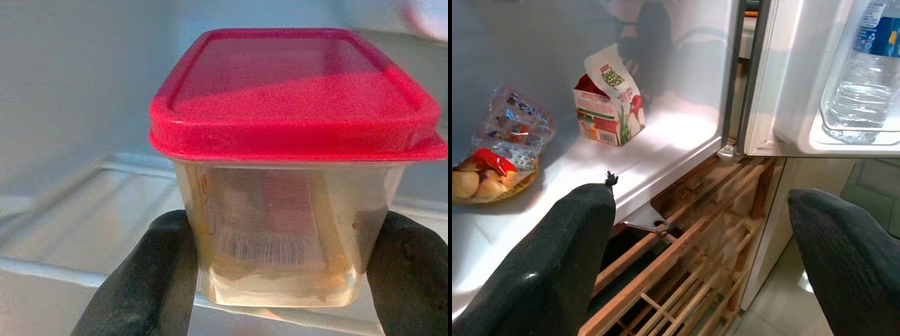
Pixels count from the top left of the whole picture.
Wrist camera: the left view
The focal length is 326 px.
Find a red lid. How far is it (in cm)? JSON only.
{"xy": [292, 157], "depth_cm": 6.3}
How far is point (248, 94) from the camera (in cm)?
7.4
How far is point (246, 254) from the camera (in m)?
0.091
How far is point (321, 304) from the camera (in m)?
0.101
